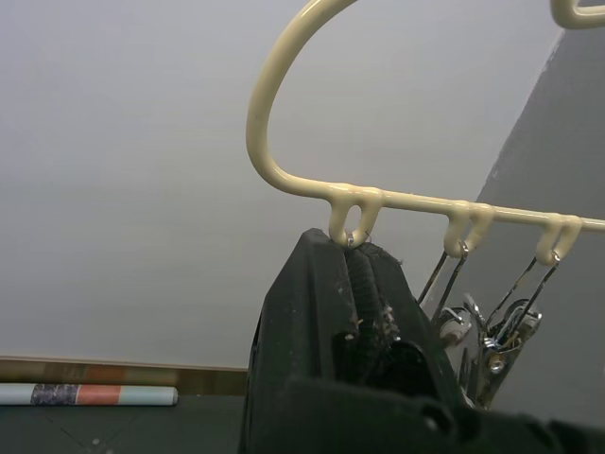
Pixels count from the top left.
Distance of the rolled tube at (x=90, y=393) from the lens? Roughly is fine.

About 34 inches.

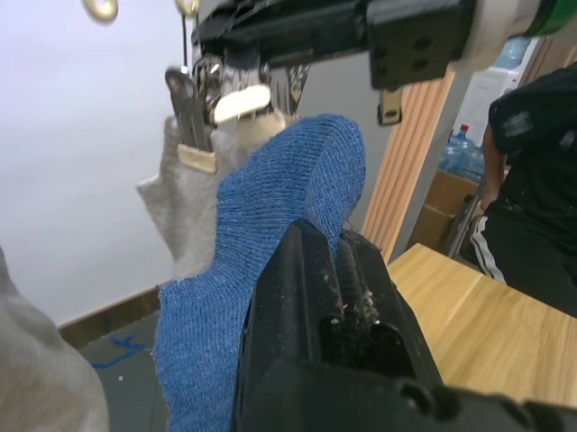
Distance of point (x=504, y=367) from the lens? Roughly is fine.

About 17 inches.

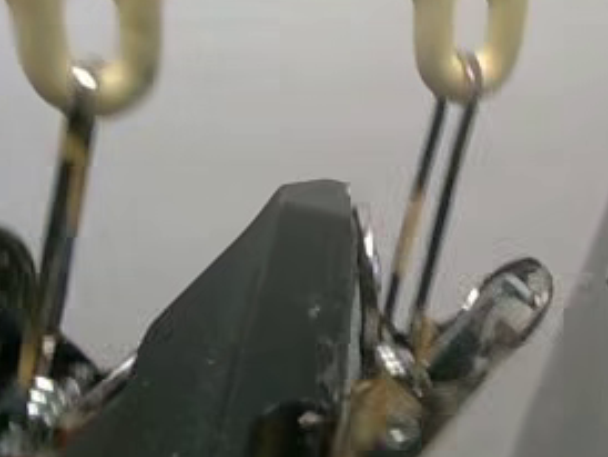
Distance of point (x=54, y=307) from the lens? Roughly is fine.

About 5 inches.

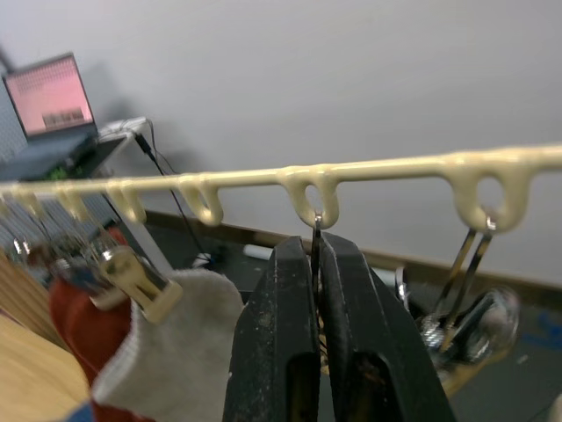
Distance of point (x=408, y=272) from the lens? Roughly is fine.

About 41 inches.

